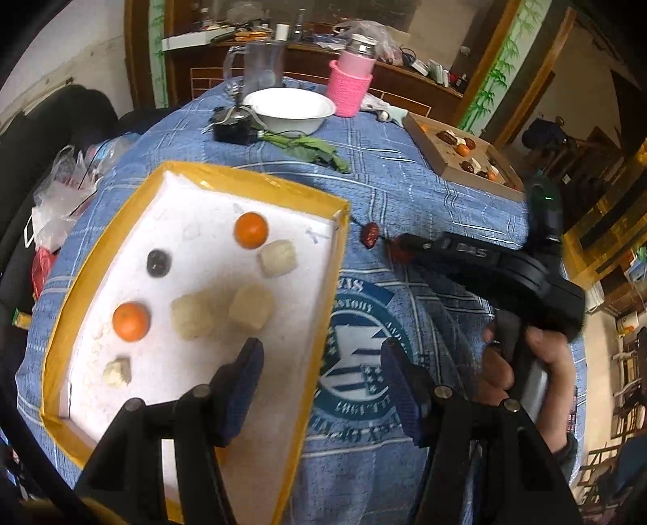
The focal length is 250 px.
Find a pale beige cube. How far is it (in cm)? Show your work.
Position in the image: (252, 307)
Edges: (242, 326), (262, 285)
Span in pixels = √((262 - 242)² + (326 - 285)²) = 46 px
True span ≈ 3.6 cm
Depth = focal length · true span / span in pixels = 250 · 3.6 / 46 = 19.6 cm
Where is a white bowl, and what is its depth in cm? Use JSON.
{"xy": [295, 110], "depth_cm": 36.1}
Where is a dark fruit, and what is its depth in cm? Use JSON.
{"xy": [369, 234], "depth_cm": 26.2}
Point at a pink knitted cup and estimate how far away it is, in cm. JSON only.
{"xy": [347, 90], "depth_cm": 36.6}
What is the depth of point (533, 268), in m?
0.105
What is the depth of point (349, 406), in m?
0.183
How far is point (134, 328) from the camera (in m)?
0.158
